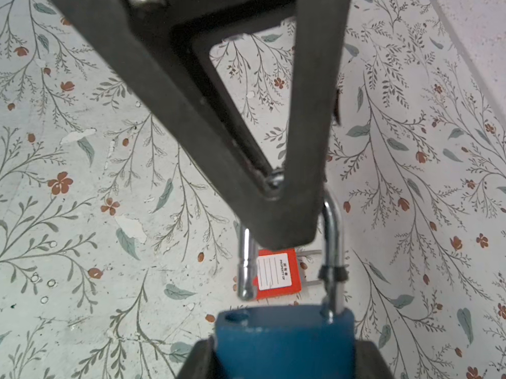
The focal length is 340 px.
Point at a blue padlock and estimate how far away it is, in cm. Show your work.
Location: (284, 349)
Endpoints: (215, 333), (353, 333)
Size in pixels = 353 - 215 = 138 px
Physical size ≈ 3.5 cm
Distance from the camera = focal length × physical size / size in pixels = 340 × 3.5 / 138 = 8.6 cm
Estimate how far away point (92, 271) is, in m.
0.280
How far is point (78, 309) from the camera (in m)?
0.267
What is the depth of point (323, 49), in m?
0.065
